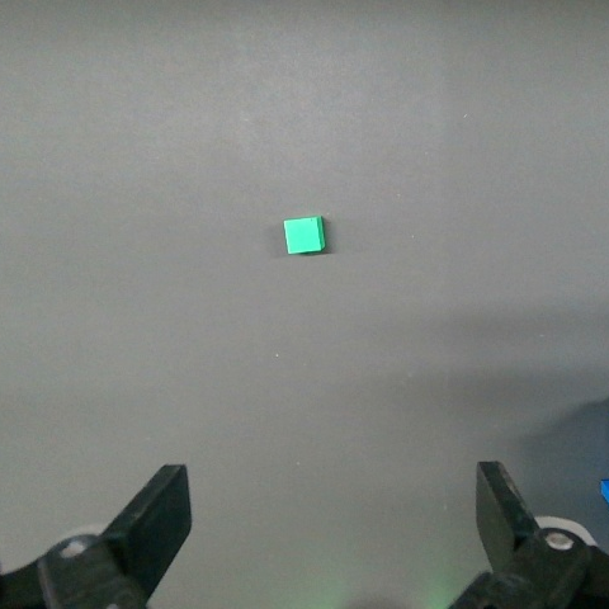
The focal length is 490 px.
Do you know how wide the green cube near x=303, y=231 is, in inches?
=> about 1.6 inches
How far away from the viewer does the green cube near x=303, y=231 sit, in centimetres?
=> about 52.3 centimetres
